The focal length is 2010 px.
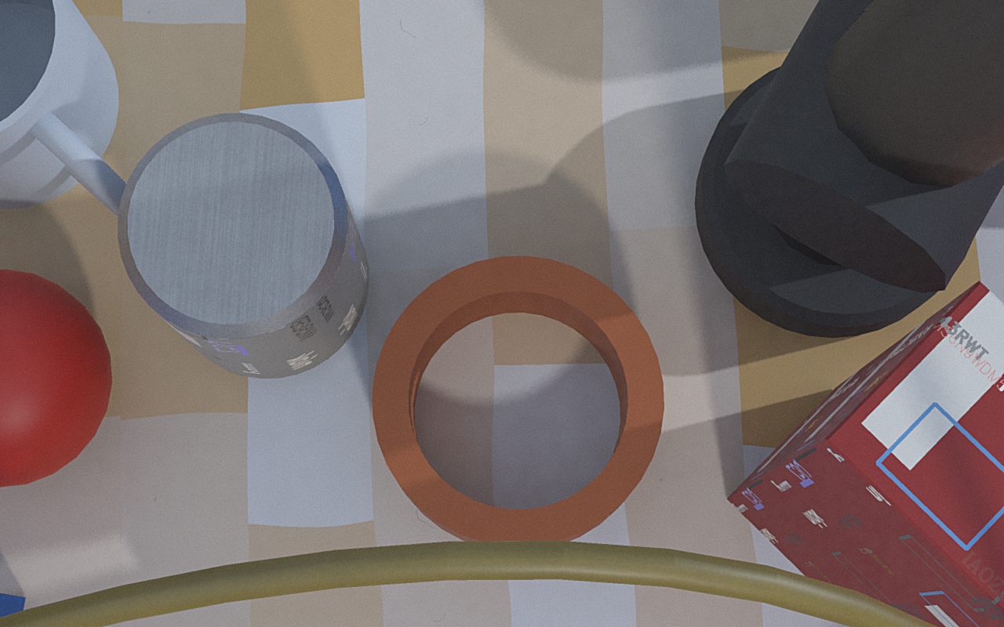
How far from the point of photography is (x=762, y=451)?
0.739 m

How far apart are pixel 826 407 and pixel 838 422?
143mm

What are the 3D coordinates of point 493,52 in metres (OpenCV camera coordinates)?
(-0.003, -0.099, 0.763)

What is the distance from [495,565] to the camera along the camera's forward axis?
353 millimetres

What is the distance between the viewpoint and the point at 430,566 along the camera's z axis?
353 millimetres

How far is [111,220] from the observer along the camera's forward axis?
75.4cm

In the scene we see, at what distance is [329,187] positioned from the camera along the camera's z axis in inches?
25.33

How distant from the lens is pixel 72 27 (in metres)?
0.681

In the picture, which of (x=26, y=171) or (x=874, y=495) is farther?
(x=26, y=171)

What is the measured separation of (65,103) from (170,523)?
158 millimetres

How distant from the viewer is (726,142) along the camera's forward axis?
0.722m

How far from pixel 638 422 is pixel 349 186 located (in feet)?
0.487

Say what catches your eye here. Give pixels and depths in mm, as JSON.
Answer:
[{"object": "mug", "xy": [54, 106], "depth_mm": 680}]

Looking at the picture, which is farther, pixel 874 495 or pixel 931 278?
pixel 931 278

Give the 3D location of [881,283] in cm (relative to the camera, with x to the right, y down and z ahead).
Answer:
(13.5, -1.1, 71.4)

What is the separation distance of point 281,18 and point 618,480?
0.733 feet

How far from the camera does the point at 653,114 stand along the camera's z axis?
0.760m

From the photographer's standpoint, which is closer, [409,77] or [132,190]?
[132,190]
